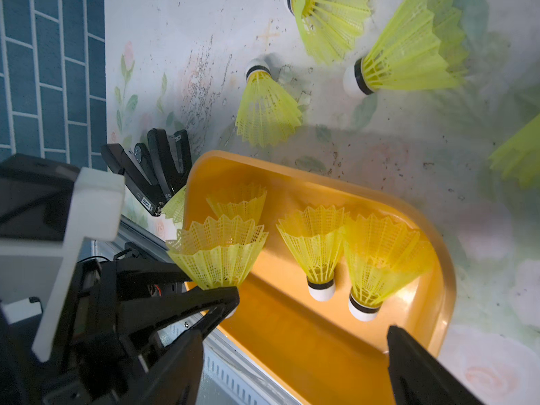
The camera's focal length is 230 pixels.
the partly hidden shuttlecock seen at (309, 233) left/right of gripper = Right
the partly hidden shuttlecock seen at (309, 233) offset from the fingertips along pointing direction = 4 inches
